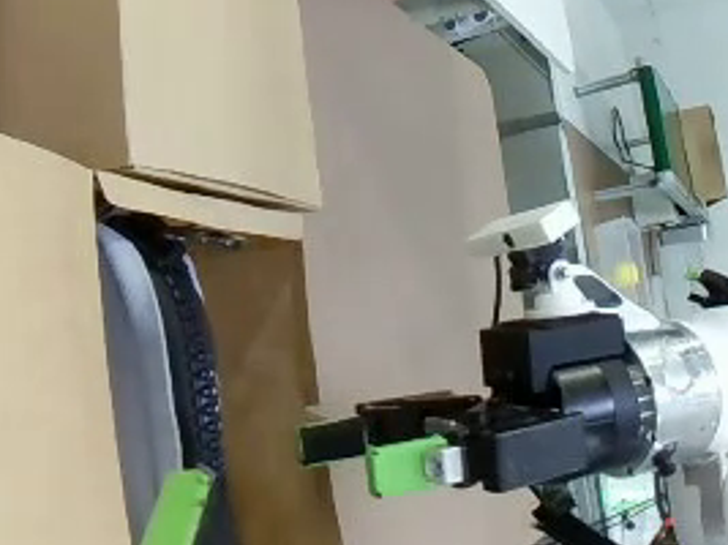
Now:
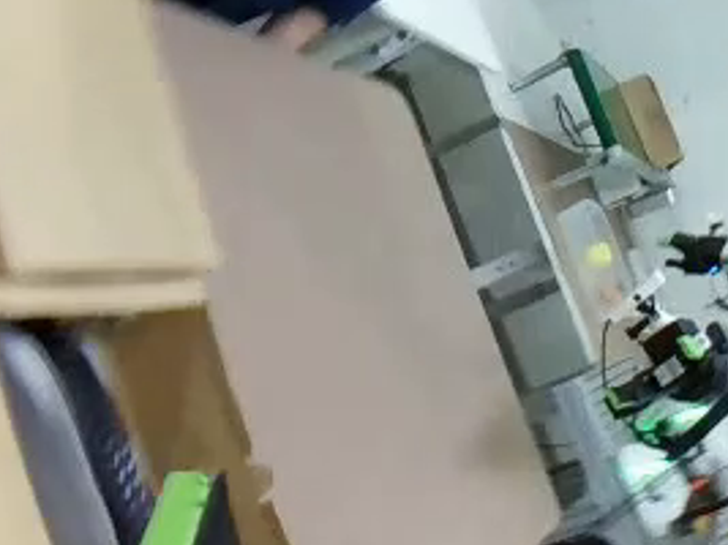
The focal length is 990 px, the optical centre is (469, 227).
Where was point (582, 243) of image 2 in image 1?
[613, 260]
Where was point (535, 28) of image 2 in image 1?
[608, 37]
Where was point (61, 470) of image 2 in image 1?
[138, 384]
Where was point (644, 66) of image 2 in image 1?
[707, 98]
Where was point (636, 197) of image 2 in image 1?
[670, 225]
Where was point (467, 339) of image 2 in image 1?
hidden
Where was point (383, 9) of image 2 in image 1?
out of view
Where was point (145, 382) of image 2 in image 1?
[216, 309]
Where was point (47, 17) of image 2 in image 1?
out of view
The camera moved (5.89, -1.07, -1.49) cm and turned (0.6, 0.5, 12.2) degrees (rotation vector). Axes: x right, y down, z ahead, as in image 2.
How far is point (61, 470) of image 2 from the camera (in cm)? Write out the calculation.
In image 1: (138, 384)
Lens distortion: too large to triangulate
Depth by eye ~ 41.2 cm
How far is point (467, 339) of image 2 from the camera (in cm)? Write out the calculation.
In image 1: hidden, so can't triangulate
Depth by eye ~ 116.3 cm
